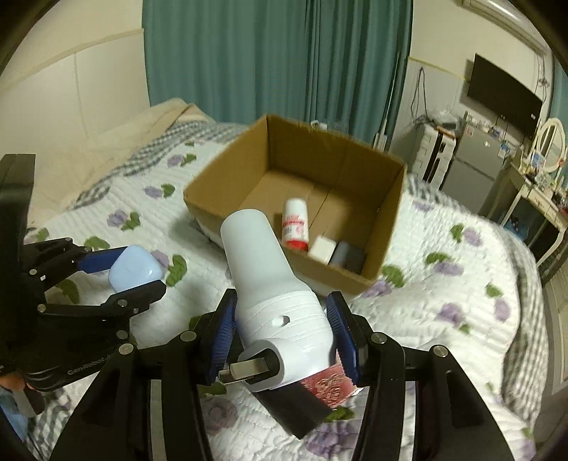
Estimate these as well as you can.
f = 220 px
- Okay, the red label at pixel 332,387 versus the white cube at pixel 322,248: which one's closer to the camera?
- The red label
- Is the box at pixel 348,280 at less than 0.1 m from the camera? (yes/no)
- No
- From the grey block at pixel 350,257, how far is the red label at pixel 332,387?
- 0.15 m
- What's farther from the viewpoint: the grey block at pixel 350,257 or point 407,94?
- Point 407,94
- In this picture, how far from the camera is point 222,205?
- 0.30 m
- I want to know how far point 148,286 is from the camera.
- 0.13 m
